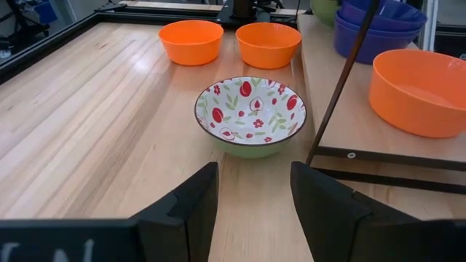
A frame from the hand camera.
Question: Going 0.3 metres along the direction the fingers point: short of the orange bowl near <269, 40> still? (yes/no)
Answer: yes

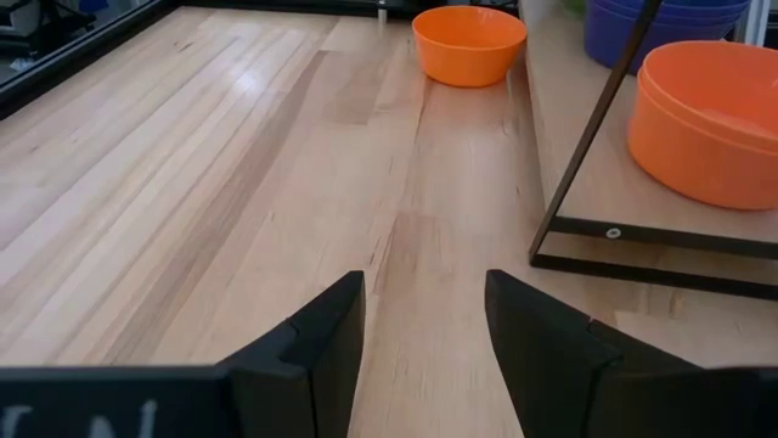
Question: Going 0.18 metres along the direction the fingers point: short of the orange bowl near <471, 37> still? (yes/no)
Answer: yes

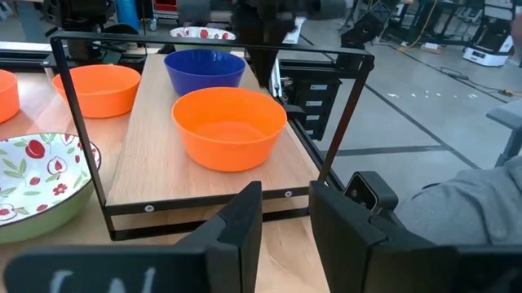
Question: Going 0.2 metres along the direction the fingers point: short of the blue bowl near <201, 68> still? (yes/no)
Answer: yes

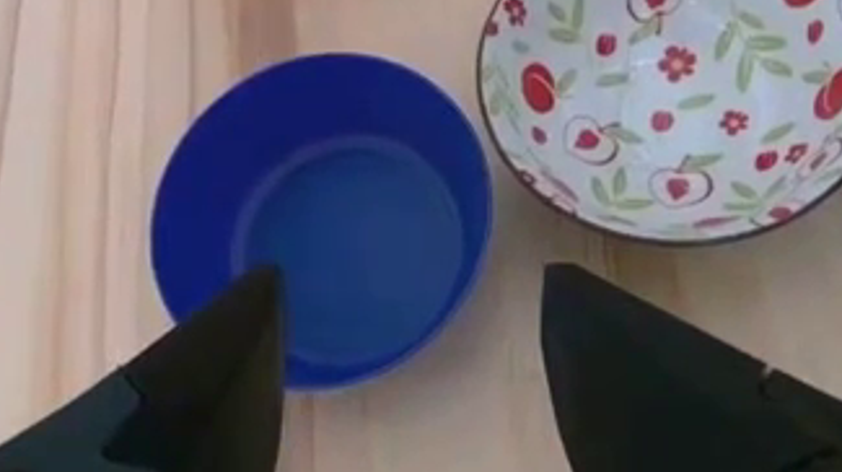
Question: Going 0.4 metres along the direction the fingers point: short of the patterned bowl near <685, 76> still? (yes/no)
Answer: no

